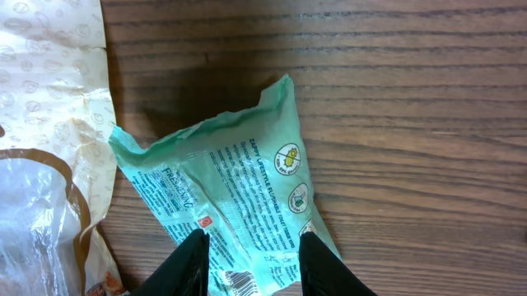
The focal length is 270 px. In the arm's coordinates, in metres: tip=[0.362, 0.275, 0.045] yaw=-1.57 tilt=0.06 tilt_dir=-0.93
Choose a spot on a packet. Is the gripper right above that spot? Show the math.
Packet: pixel (220, 179)
Spot straight below the gripper: (258, 210)
Offset right in the picture ≈ -0.016 m
Offset up in the picture ≈ 0.015 m
Picture right, in the arm's axes = (cos(yaw), sin(yaw)) = (cos(-1.57), sin(-1.57)) = (0.001, -1.000)
Picture up, in the arm's axes = (-sin(yaw), cos(yaw)) = (1.000, 0.001)
Move = offset right × picture right + offset up × picture up = -0.016 × (0.001, -1.000) + 0.015 × (1.000, 0.001) = (0.015, 0.016) m
Target = tip + move = (0.362, 0.275) + (0.015, 0.016) = (0.377, 0.291) m
Distance to move = √(0.015² + 0.016²) = 0.022 m
Lined up (within 0.02 m)? 0.022 ≥ 0.02, so no
